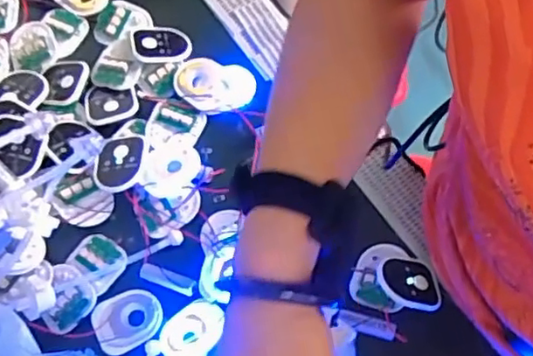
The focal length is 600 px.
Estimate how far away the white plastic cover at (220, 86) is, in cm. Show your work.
Edge pixels: (174, 79), (254, 95)
Real span: about 8.1 cm
Apparent span = sqrt((254 - 174)^2 + (95 - 79)^2) = 82 px
Depth = focal length * real span / apparent span = 600 * 8.1 / 82 = 59.3 cm
